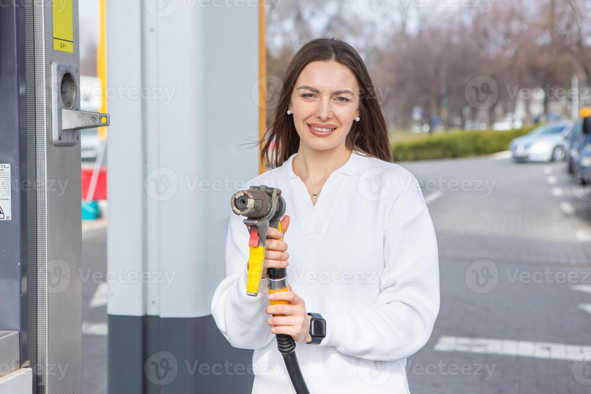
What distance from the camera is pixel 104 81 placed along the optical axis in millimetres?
9797

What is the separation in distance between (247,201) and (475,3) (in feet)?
136

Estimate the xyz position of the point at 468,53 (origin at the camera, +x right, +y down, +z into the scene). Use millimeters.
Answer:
(10142, -8398, 40625)

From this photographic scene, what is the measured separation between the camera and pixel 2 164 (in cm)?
214

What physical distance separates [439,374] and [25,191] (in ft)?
13.4

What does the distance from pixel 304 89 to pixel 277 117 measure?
0.30 meters

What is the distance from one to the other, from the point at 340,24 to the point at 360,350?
35.9 metres

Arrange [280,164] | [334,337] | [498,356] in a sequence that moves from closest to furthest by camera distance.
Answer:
1. [334,337]
2. [280,164]
3. [498,356]

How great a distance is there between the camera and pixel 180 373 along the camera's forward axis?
3.10 metres

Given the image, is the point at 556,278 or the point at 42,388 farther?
the point at 556,278

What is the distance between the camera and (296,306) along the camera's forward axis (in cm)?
196

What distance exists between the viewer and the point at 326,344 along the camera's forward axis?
6.76 ft

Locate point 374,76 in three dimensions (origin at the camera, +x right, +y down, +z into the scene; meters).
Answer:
(4.40, -6.70, 38.59)

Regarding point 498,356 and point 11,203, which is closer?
point 11,203

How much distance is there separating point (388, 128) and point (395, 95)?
39.4m

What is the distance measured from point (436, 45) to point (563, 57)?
8.16 m

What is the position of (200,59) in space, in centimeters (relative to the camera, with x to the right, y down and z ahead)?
(-42, -61, 309)

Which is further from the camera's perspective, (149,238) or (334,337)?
(149,238)

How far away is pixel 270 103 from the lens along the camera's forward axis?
9945 millimetres

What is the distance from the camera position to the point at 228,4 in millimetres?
3240

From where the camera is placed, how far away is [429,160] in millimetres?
32594

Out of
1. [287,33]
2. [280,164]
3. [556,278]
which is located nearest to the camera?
[280,164]

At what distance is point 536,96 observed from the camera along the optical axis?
169 feet
